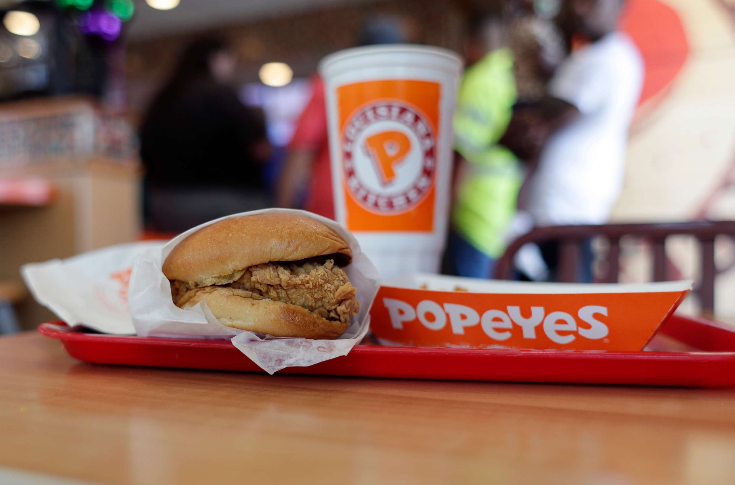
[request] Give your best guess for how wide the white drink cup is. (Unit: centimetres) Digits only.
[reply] 9.1
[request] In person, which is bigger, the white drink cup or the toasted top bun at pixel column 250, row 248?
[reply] white drink cup
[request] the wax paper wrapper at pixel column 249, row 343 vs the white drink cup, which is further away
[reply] white drink cup
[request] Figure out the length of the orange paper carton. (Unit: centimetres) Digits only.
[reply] 17.1
